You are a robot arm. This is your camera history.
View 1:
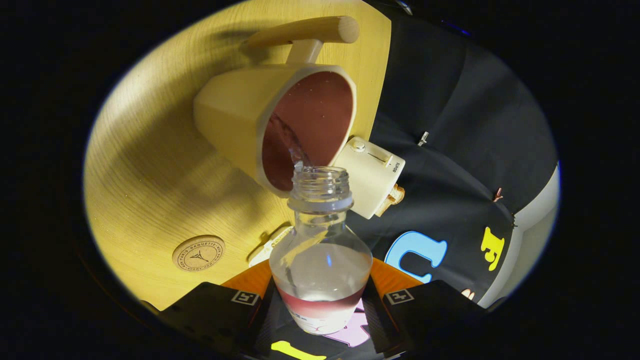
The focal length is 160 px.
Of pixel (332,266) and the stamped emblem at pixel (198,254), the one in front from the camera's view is pixel (332,266).
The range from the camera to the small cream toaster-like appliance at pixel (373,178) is 33.8 cm.
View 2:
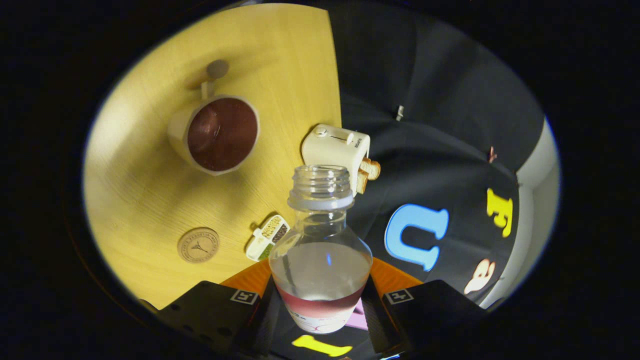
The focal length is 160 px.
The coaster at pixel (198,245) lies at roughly 21.1 cm from the camera.
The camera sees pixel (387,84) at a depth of 69.4 cm.
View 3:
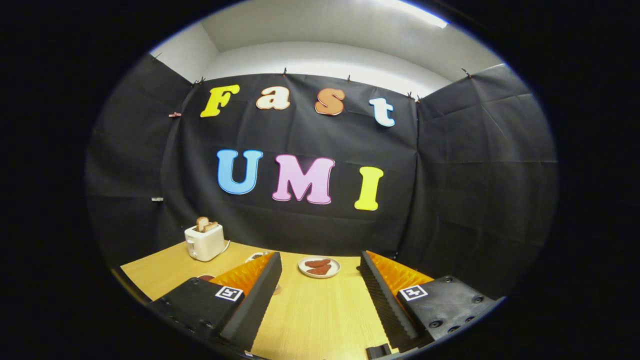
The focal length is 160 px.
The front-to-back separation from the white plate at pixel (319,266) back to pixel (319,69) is 34.4 cm.
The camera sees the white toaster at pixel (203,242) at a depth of 52.6 cm.
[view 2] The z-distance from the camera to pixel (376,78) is 68.6 cm.
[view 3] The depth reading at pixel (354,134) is 97.4 cm.
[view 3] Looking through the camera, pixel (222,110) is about 89.3 cm away.
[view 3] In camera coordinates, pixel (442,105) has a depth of 76.4 cm.
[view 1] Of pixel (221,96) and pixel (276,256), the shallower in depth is pixel (221,96).
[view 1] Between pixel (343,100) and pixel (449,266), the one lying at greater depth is pixel (449,266).
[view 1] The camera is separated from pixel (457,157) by 76.3 cm.
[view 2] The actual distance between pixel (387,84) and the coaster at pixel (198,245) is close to 108.7 cm.
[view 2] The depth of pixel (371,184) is 73.2 cm.
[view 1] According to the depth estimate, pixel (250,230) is 26.8 cm from the camera.
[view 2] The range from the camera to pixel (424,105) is 70.0 cm.
